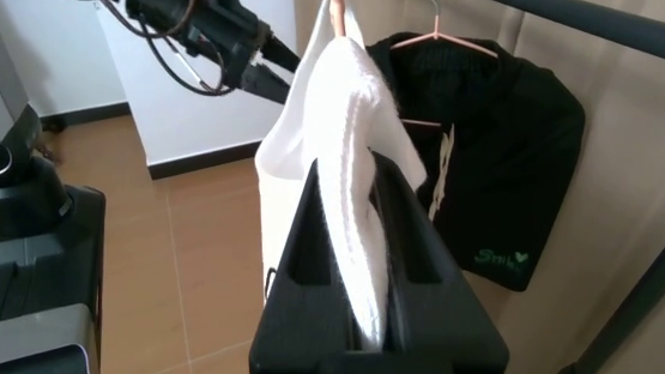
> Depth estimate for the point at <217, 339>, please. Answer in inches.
51.0
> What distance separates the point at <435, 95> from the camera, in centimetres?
57.3
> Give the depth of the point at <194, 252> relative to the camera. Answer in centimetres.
159.2
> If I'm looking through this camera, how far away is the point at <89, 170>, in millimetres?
1994
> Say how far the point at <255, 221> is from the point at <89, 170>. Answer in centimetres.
100.2
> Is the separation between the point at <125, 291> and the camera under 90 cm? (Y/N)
N
